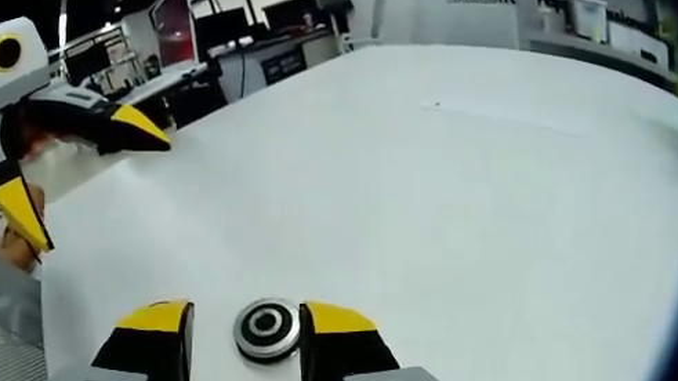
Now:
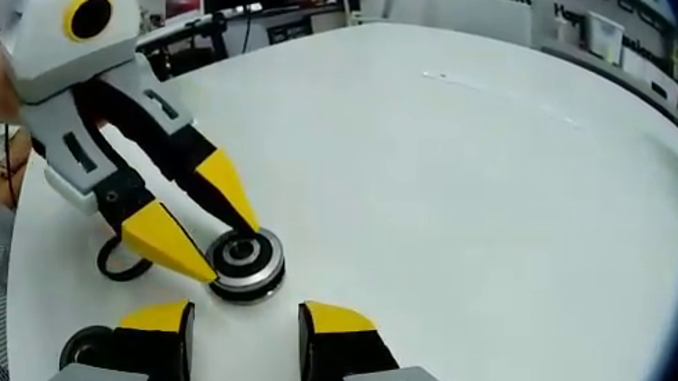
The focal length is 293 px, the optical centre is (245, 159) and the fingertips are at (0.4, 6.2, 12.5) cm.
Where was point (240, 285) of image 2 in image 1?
[265, 352]
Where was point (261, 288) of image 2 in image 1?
[283, 353]
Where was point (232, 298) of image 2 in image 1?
[258, 361]
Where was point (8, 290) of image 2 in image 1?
[44, 345]
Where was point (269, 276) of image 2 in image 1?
[290, 343]
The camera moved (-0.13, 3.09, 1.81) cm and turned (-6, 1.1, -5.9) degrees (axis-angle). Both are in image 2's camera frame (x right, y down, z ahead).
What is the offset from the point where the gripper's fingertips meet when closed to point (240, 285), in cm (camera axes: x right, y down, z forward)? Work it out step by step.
Match in image 1: (265, 352)
Lens distortion: too large to triangulate
Depth by eye ≈ 13.3 cm
Right of the camera ≈ -0.2 cm
Down from the camera ≈ 6.1 cm
Offset = (right, down, depth) − fingertips = (-0.2, 6.1, 13.3) − (0.4, 6.2, 12.5) = (-0.6, -0.1, 0.8) cm
Between the fingers? maybe
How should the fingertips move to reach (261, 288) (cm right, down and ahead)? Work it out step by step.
Match in image 1: (283, 353)
Lens distortion: too large to triangulate
Depth by eye ≈ 13.3 cm
Right of the camera ≈ 0.8 cm
Down from the camera ≈ 6.3 cm
Offset = (right, down, depth) − fingertips = (0.8, 6.3, 13.3) − (0.4, 6.2, 12.5) = (0.4, 0.1, 0.8) cm
Between the fingers? maybe
